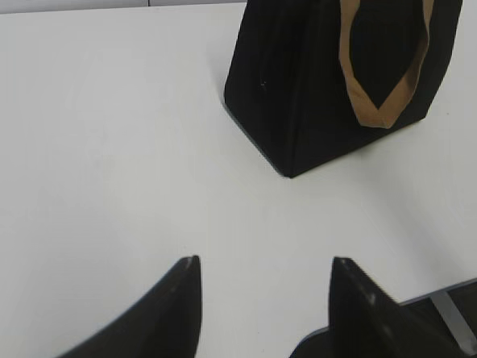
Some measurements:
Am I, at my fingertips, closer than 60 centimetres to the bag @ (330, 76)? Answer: Yes.
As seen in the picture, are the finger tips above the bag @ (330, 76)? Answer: No.
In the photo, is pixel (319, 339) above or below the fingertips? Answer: Below.
